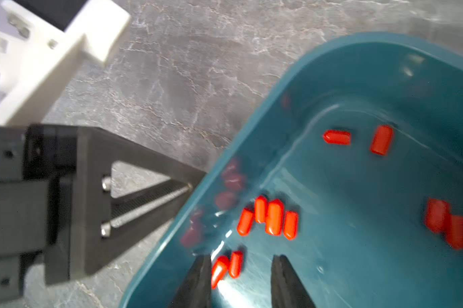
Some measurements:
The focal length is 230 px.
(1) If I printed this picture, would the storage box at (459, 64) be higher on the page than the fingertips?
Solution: Yes.
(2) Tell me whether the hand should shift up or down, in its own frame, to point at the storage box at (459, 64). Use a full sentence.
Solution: In the gripper's frame, pointing straight at the storage box at (459, 64) requires the gripper to move up.
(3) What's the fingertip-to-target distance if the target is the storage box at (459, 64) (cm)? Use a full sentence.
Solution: Measured at the fingertips, my distance to the storage box at (459, 64) is 12.3 cm.
